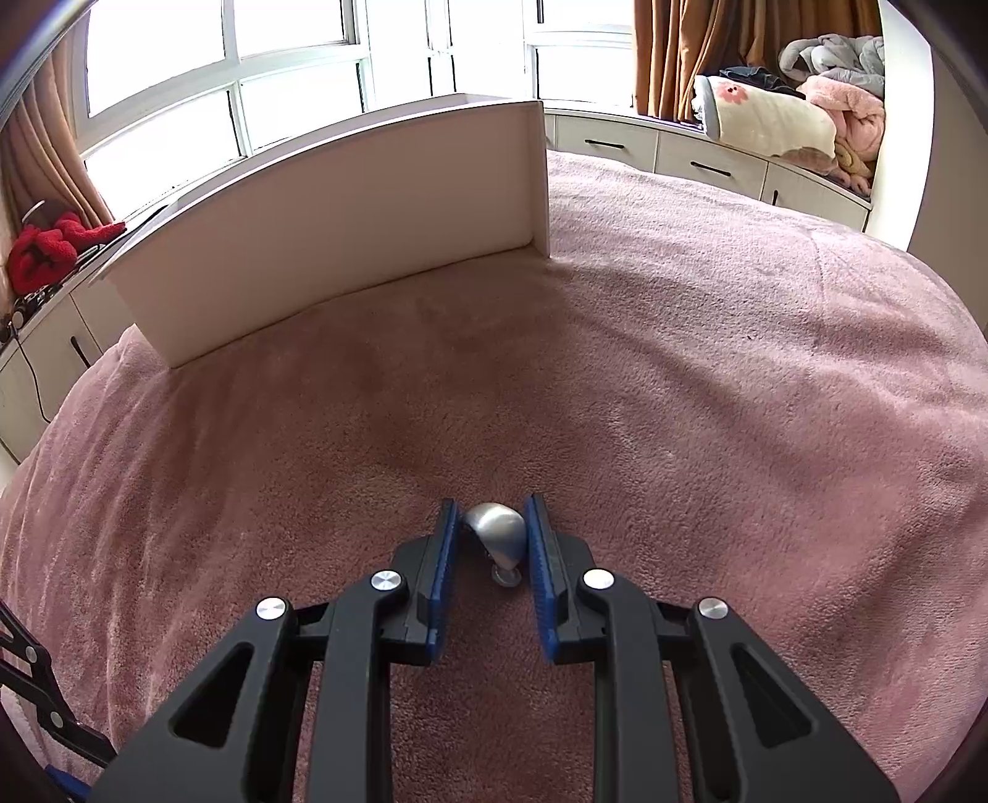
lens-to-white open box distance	184 millimeters
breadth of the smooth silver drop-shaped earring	14 millimeters
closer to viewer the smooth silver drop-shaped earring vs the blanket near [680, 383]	The smooth silver drop-shaped earring
